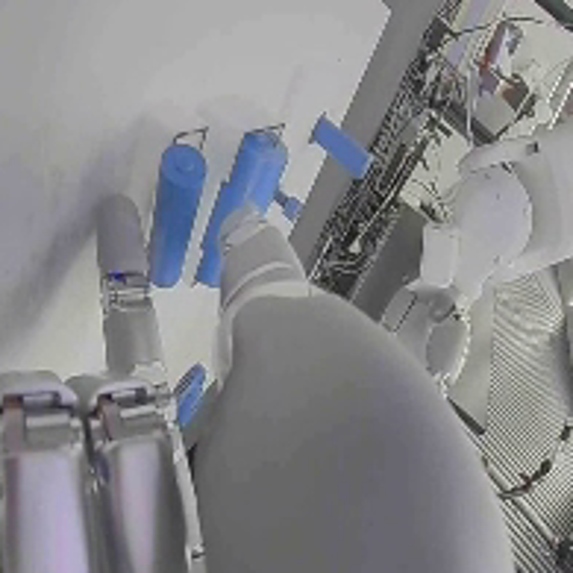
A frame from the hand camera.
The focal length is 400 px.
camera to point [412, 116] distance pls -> 71.4 cm
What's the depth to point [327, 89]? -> 26.8 cm
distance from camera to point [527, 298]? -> 276.9 cm
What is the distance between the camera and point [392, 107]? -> 63.7 cm
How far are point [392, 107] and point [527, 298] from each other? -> 271.0 cm
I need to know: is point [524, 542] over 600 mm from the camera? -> yes
